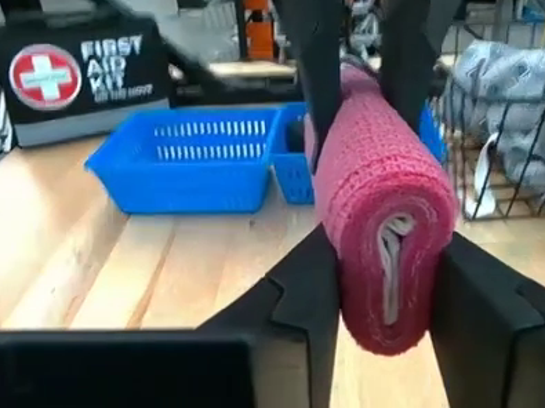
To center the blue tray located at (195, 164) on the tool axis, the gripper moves 12.2 cm left and 7.1 cm down.
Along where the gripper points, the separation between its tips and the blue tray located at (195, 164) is 23.7 cm.
